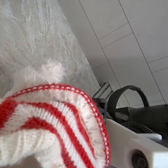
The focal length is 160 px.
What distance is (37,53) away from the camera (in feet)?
1.668

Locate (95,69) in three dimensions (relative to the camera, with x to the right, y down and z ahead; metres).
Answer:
(0.044, -0.063, 0.802)

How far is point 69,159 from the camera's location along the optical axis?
3.90 inches

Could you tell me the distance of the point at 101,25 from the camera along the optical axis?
714mm

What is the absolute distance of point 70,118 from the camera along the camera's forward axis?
4.41 inches

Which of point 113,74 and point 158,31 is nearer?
point 158,31

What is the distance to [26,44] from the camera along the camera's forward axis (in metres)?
0.480

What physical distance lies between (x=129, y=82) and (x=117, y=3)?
0.977 ft

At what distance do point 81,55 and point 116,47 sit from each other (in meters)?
0.139

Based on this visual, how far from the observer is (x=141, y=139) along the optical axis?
169 mm

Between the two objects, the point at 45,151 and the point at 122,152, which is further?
the point at 122,152

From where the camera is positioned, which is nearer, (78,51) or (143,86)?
(78,51)

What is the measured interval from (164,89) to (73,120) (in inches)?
26.59

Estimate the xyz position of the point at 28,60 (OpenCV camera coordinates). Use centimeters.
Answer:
(-17.1, -6.9, 47.0)

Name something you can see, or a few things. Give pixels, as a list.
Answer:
- striped sweater [31, 117]

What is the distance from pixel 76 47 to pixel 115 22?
6.41 inches

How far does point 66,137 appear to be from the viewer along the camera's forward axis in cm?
10.2

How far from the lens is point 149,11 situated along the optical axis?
0.641 meters
